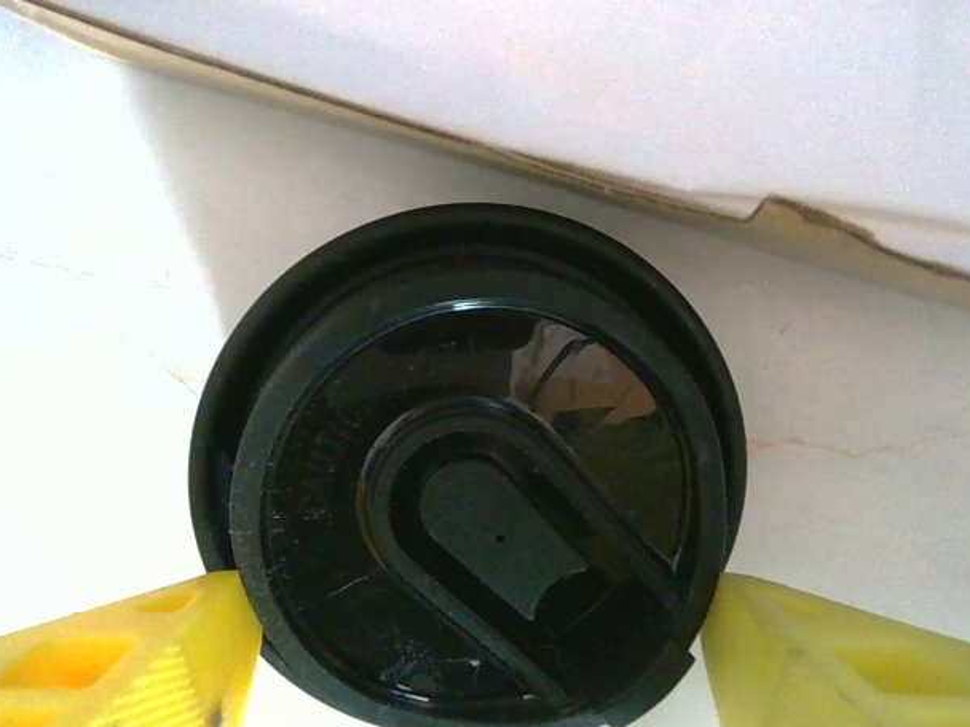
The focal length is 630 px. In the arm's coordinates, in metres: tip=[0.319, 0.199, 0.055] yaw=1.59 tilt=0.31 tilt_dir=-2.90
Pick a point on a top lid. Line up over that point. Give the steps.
Top lid: pixel (477, 510)
Going straight down, the gripper lands at: (482, 606)
Gap right in the picture: about -0.001 m
Gap up in the picture: about 0.017 m
Picture right, in the arm's axes = (cos(yaw), sin(yaw)) = (cos(1.59), sin(1.59)) = (-0.019, 1.000)
Picture up, in the arm's axes = (-sin(yaw), cos(yaw)) = (-1.000, -0.019)
Move = gap right * picture right + gap up * picture up = -0.001 * (-0.019, 1.000) + 0.017 * (-1.000, -0.019) = (-0.017, -0.001) m
Target = tip + move = (0.319, 0.199) + (-0.017, -0.001) = (0.302, 0.198) m
Length of the move = sqrt((-0.017)^2 + (-0.001)^2) = 0.017 m
Lined up before moving (within 0.02 m)? 0.017 < 0.02, so yes
